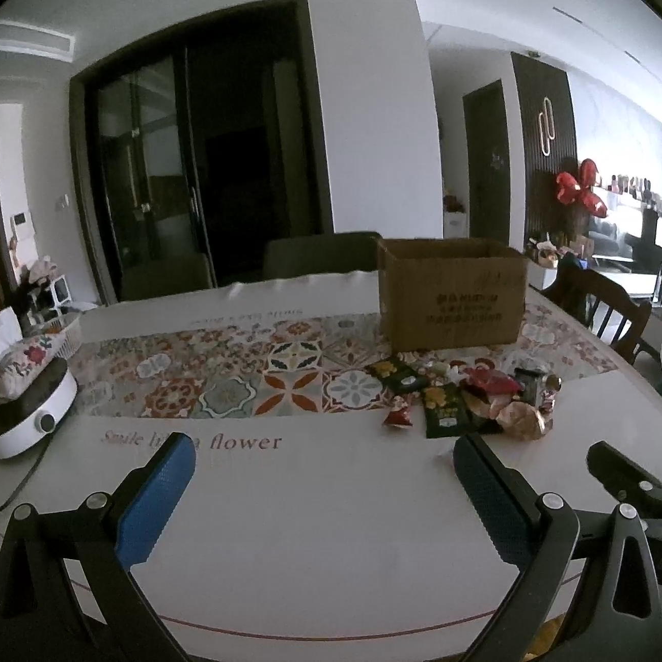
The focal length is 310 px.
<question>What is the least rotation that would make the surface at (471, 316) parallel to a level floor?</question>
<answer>Approximately 88°</answer>
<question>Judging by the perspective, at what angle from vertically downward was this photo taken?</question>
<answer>Approximately 63°</answer>
